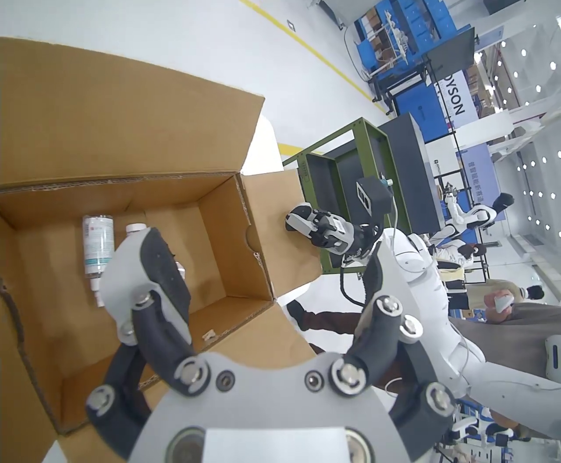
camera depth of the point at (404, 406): 63 mm.
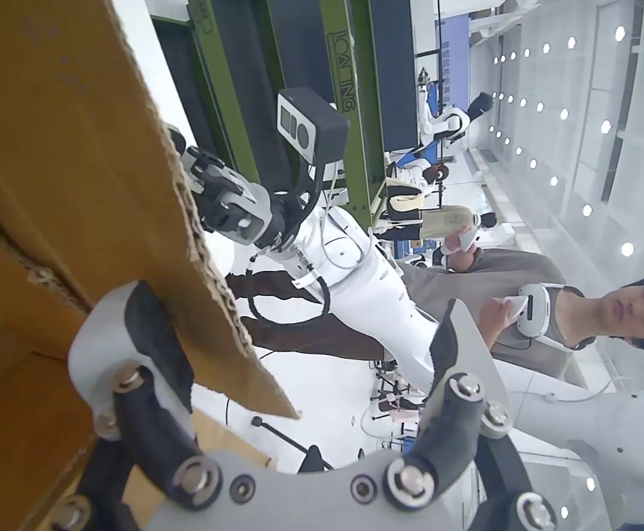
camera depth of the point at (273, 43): 966 mm.
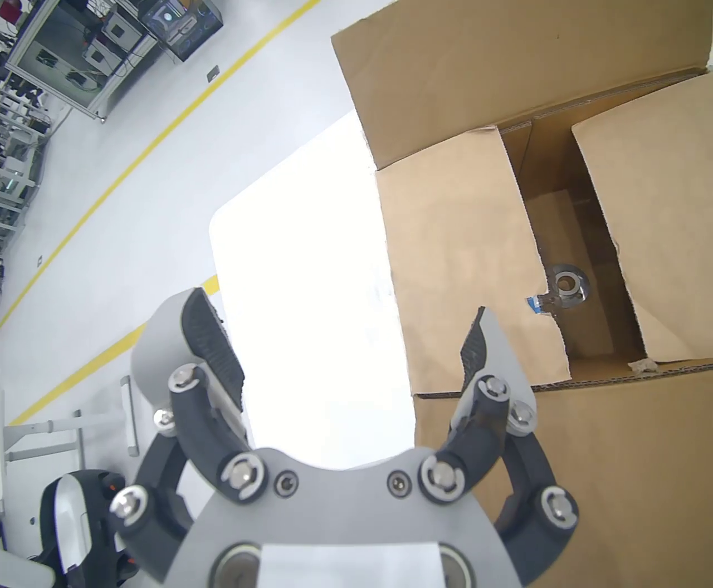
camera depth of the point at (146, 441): 1456 mm.
